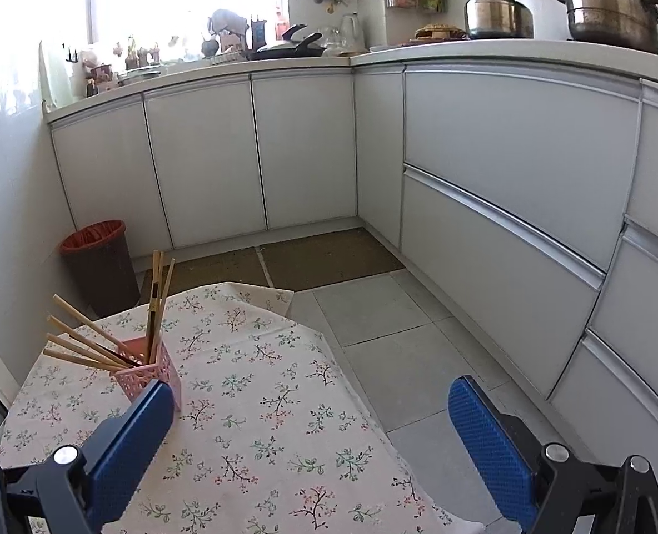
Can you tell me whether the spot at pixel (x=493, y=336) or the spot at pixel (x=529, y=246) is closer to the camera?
spot at pixel (x=529, y=246)
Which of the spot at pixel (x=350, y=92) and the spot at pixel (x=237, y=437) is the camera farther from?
spot at pixel (x=350, y=92)
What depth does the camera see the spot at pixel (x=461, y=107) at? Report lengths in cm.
71.3
